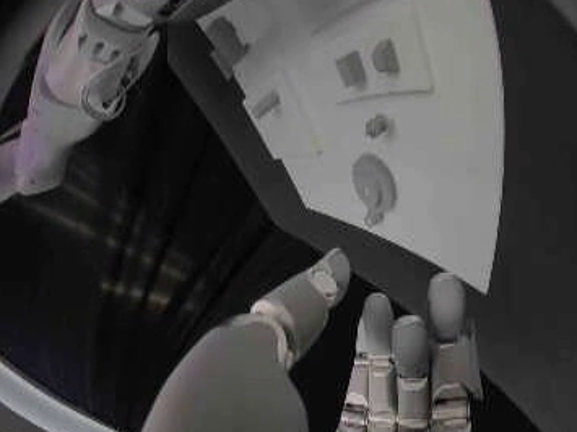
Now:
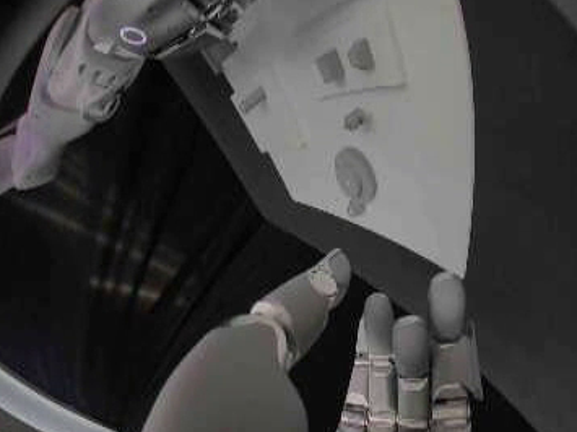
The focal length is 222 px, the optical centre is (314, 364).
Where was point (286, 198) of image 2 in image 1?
[299, 206]
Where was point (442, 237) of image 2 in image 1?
[465, 250]
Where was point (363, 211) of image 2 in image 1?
[381, 221]
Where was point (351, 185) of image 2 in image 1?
[370, 194]
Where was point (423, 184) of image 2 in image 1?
[447, 195]
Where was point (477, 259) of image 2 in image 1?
[499, 274]
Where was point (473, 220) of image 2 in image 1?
[498, 234]
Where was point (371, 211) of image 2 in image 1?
[390, 221]
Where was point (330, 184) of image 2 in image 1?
[347, 192]
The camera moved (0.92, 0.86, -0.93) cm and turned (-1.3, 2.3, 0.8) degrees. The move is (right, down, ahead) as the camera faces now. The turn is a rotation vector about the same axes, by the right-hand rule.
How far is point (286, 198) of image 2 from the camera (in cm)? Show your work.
In image 1: (299, 206)
Lens distortion: too large to triangulate
Depth: about 48.4 cm
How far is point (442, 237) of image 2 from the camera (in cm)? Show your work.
In image 1: (465, 250)
Lens distortion: too large to triangulate
Depth: about 19.0 cm
